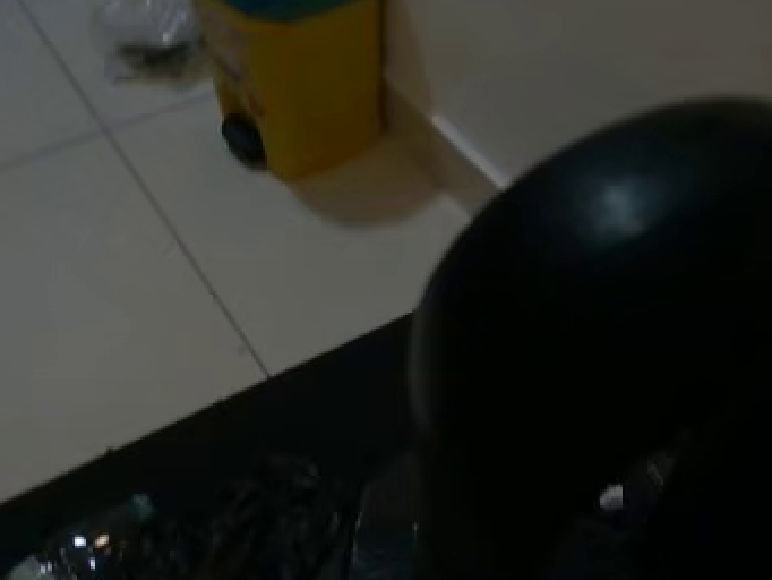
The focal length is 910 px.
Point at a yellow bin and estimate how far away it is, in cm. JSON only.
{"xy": [279, 28], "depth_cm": 105.1}
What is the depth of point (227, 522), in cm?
76.6
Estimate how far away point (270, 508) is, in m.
0.77
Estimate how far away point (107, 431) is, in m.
0.96
